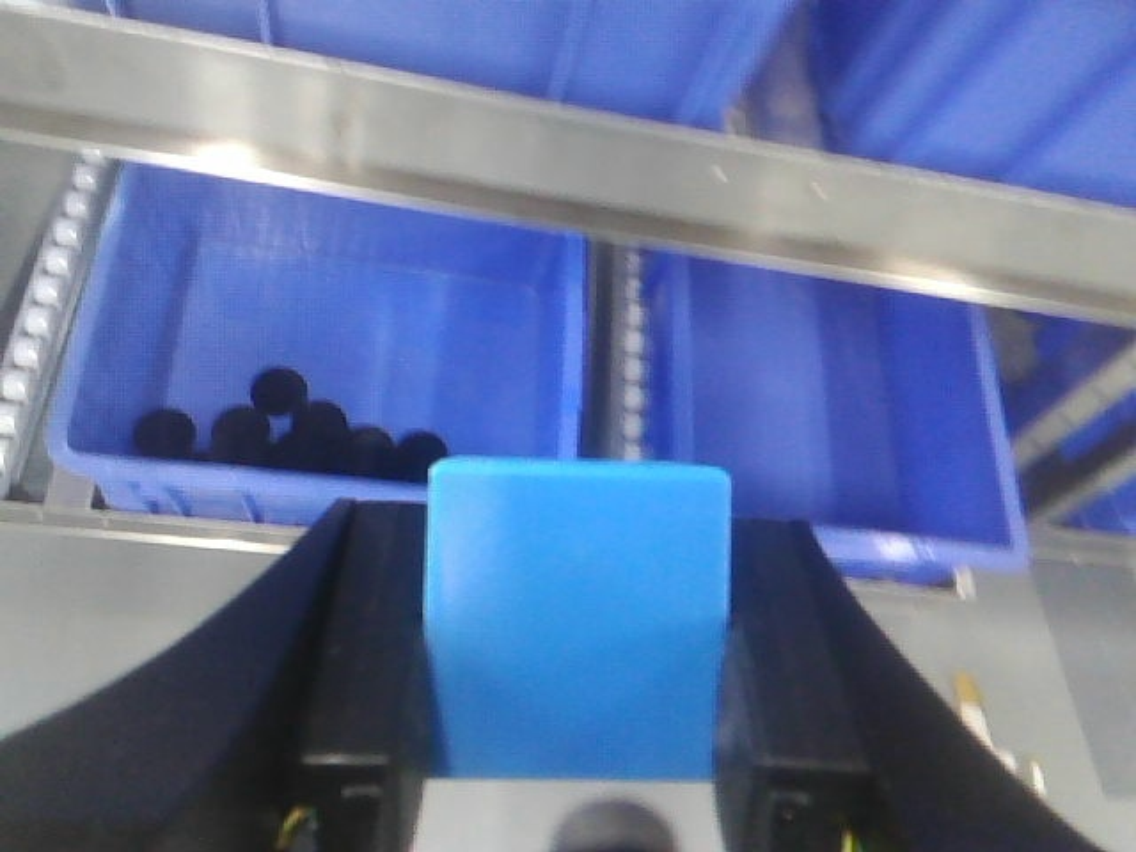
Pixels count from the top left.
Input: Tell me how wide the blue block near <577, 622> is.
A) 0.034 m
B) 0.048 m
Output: A
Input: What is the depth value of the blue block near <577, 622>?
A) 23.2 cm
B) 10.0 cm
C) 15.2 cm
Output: B
